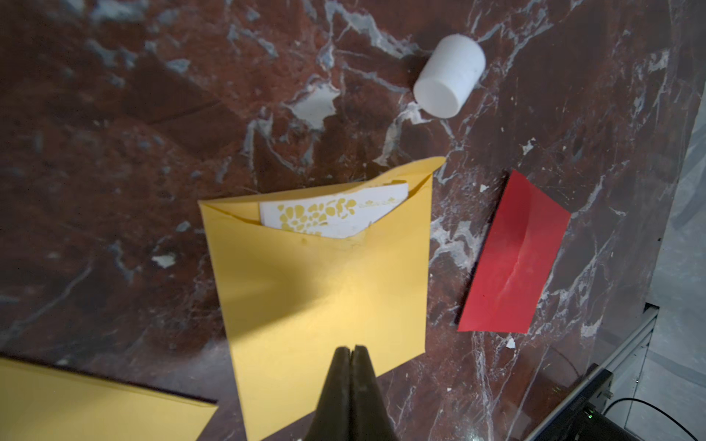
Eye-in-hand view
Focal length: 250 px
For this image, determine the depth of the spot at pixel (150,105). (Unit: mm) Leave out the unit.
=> 78
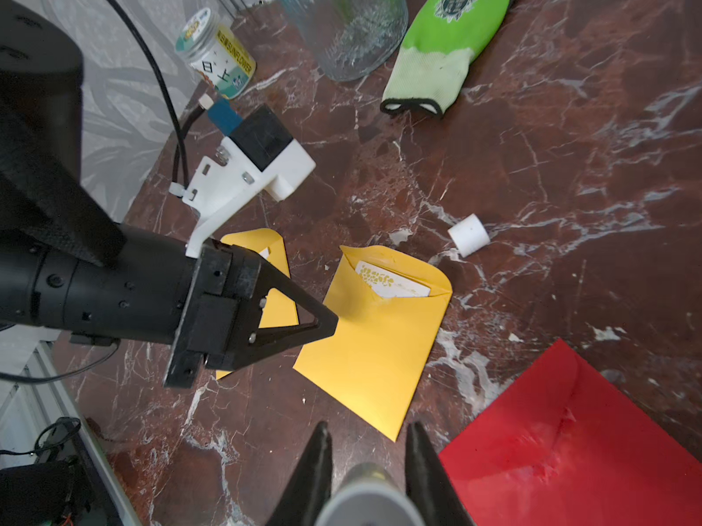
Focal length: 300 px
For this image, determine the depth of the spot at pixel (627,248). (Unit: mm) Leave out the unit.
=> 180
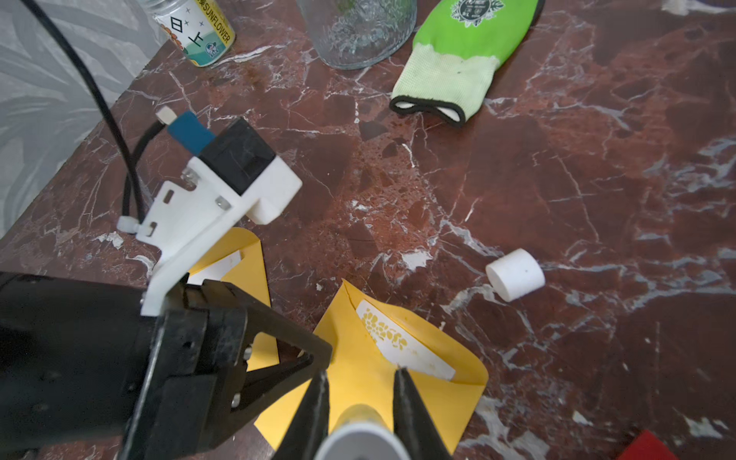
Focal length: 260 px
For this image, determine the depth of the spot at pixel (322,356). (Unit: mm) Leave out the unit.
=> 170
